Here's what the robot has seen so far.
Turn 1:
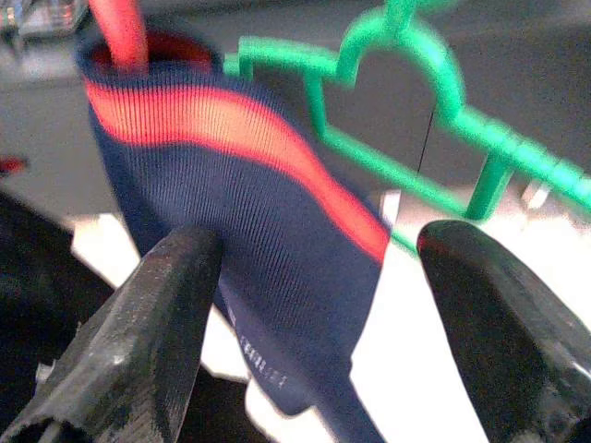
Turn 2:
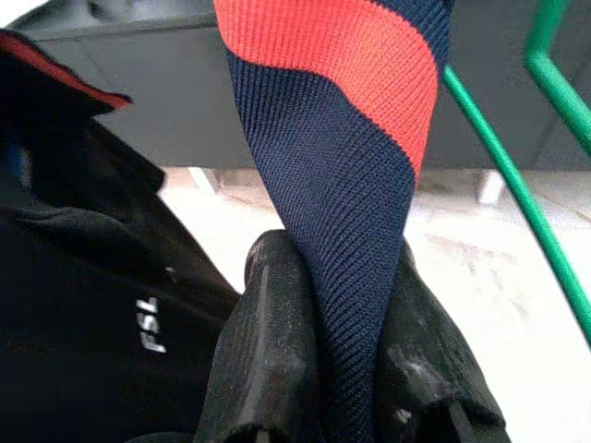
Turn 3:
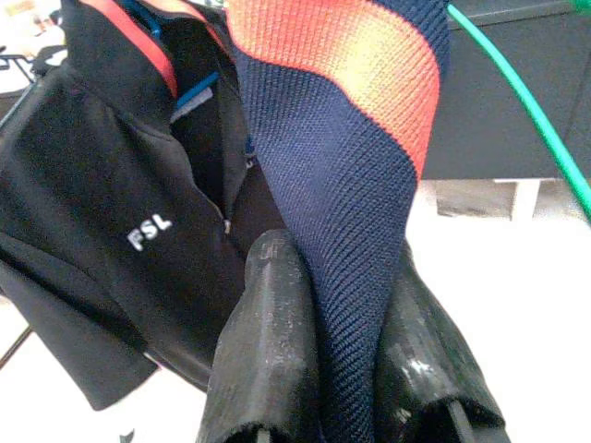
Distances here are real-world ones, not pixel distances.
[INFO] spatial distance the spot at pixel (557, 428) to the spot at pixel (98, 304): 722 mm
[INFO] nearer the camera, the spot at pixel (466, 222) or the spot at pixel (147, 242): The spot at pixel (147, 242)
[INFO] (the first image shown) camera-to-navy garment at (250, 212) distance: 101 mm
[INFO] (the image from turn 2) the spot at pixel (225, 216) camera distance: 992 mm
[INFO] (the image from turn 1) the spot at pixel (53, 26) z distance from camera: 559 mm
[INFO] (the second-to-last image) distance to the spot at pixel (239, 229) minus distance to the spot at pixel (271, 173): 884 mm
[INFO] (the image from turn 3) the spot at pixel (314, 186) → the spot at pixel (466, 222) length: 968 mm
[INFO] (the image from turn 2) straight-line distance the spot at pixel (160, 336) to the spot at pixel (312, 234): 248 mm
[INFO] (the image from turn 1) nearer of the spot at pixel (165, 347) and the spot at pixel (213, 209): The spot at pixel (165, 347)
